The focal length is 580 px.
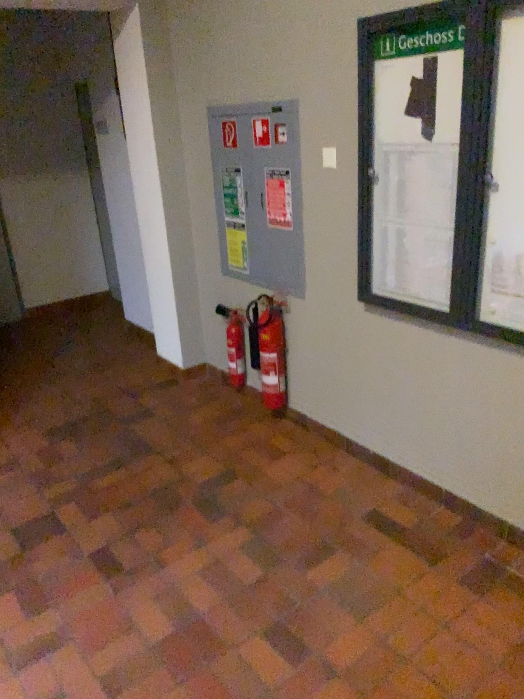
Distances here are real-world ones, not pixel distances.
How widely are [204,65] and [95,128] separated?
174cm

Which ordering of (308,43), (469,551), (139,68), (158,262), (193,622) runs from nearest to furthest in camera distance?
1. (193,622)
2. (469,551)
3. (308,43)
4. (139,68)
5. (158,262)

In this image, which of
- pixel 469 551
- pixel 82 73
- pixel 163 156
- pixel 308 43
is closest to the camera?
pixel 469 551

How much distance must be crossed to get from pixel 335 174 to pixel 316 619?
1818 millimetres

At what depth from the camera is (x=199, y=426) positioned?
3.44m

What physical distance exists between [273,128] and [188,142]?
0.87 meters

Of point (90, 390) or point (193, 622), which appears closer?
point (193, 622)

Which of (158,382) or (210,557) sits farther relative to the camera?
(158,382)

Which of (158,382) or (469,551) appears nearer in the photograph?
(469,551)

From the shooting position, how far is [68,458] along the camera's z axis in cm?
321

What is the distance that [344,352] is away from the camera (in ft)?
9.55

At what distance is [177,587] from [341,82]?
7.06ft

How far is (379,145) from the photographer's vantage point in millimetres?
2363

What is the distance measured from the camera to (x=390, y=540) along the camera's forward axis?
2441 millimetres

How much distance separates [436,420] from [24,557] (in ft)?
6.12

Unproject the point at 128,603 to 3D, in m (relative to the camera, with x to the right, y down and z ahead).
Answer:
(-0.50, 0.99, 2.22)

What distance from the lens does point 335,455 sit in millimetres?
3049

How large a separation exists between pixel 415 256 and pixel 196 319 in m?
1.94

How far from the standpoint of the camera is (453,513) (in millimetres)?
2549

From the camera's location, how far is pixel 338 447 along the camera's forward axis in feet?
10.2

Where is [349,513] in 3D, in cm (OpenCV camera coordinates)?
(40, 77, 262)

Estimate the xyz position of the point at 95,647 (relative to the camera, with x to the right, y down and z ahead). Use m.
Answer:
(-0.58, 1.06, 2.04)

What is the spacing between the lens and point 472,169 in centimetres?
205
